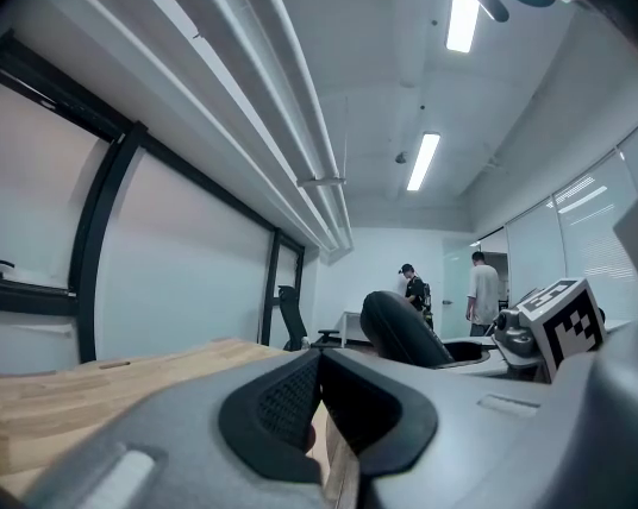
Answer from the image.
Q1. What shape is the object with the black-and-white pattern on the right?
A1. A cube.

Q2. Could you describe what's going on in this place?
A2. This is a bright room with white walls, frosted panes in dark frames and long ceiling lights. A gripper fills the foreground beside a wooden surface, while two people stand near a doorway in the background.

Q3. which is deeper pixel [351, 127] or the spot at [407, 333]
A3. Pixel [351, 127]

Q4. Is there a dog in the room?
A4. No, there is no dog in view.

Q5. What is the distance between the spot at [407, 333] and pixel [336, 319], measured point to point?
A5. 3.55 metres

